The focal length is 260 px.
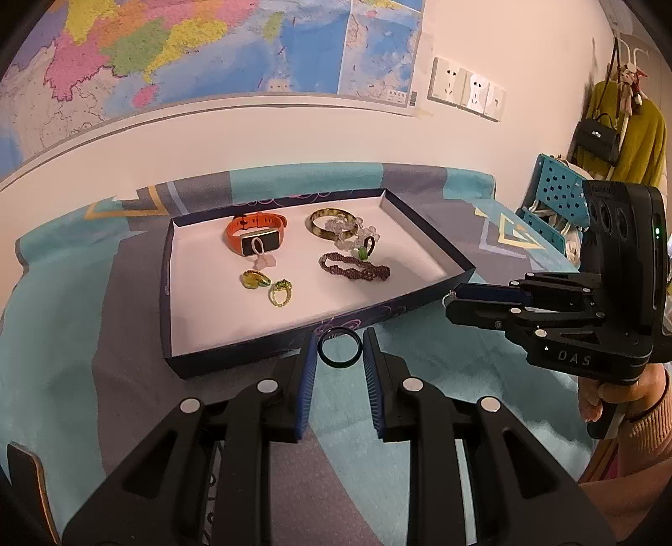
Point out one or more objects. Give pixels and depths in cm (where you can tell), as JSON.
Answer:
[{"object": "purple beaded bracelet", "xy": [354, 270]}, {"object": "orange watch", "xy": [255, 234], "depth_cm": 25.0}, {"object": "gold bangle", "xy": [323, 222]}, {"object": "map", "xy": [169, 51]}, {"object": "dark ring", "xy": [339, 365]}, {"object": "blue perforated rack", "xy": [554, 200], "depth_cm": 62.5}]

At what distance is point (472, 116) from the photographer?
16.97 inches

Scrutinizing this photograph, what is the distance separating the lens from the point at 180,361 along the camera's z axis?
0.141 metres

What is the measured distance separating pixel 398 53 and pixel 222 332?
1.500 ft

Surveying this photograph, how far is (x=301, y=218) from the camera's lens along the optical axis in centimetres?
32.4

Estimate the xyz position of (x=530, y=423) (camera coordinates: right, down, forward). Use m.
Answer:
(0.169, 0.134, 0.149)

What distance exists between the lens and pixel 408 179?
0.455m

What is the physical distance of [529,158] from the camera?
604mm

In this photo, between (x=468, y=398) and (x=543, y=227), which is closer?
(x=468, y=398)

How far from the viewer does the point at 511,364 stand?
0.197 m

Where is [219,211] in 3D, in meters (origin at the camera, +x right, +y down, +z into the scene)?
(-0.140, -0.071, 0.276)

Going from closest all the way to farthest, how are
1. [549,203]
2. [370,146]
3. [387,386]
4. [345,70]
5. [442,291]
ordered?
[387,386] < [442,291] < [345,70] < [370,146] < [549,203]

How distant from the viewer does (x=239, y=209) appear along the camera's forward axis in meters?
0.287

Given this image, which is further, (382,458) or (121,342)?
(121,342)

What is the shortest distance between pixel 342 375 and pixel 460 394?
99 millimetres

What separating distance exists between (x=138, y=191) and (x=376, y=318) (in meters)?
0.352

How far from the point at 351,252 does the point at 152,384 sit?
0.778 feet

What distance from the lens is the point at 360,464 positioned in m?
0.132
